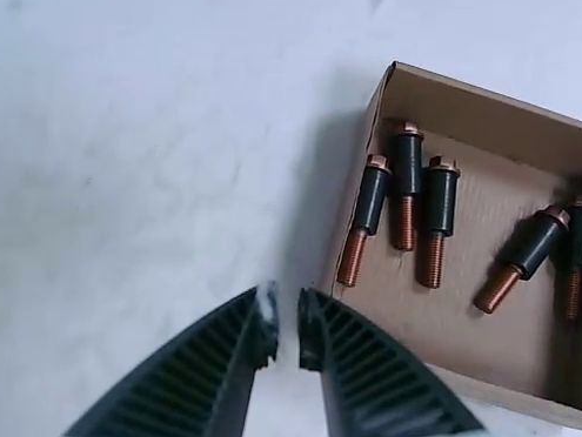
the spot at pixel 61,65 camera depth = 30.9 centimeters
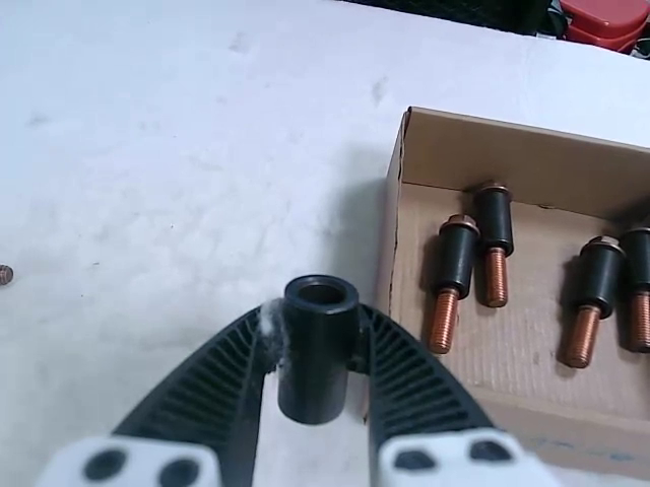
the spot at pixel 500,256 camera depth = 22.9 centimeters
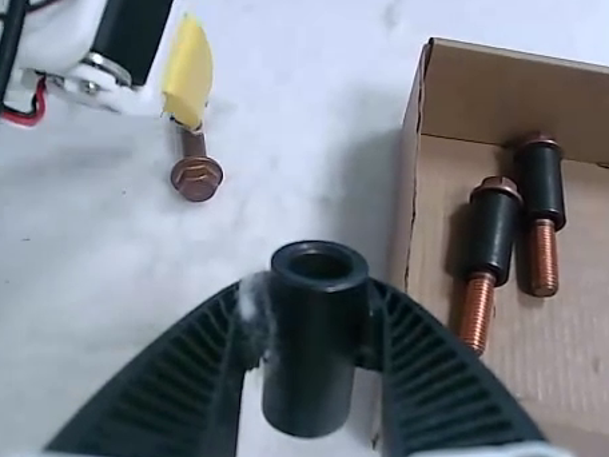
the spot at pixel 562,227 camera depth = 23.8 centimeters
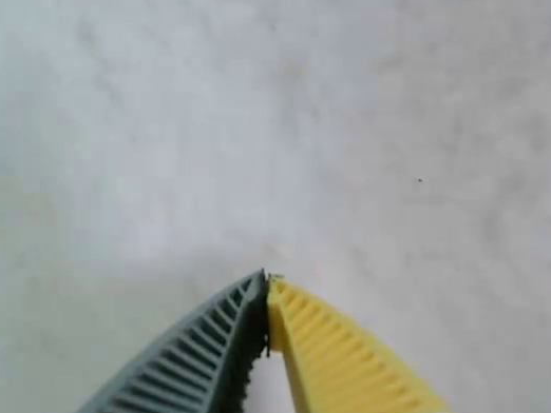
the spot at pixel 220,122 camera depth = 15.8 centimeters
